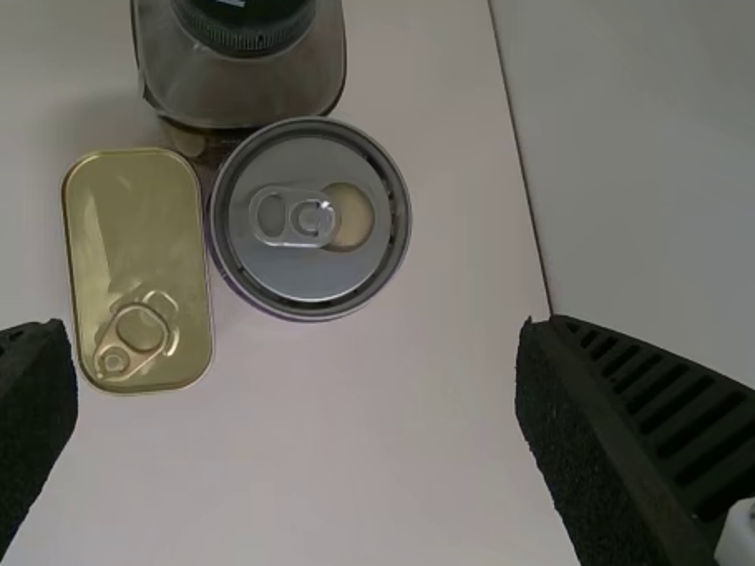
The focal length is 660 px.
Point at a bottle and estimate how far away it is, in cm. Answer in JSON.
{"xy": [236, 0], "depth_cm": 15.8}
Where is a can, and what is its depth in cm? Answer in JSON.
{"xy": [311, 208], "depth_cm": 17.5}
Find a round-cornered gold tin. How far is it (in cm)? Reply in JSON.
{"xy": [133, 200], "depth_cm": 26.6}
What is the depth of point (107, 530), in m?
0.313
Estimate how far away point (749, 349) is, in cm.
23.0
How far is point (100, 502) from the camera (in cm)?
31.2
